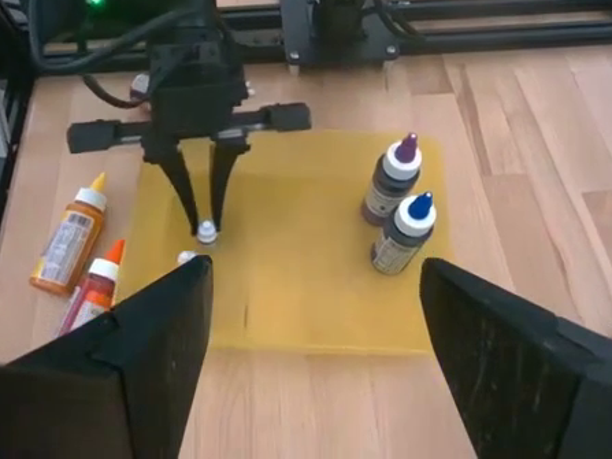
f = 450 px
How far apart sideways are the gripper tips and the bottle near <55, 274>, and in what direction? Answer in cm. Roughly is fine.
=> 20 cm left, roughly.
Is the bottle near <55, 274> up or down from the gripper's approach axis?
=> Move down.
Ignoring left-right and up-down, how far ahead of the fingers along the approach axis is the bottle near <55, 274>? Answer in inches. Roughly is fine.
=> I'd say 9 in.
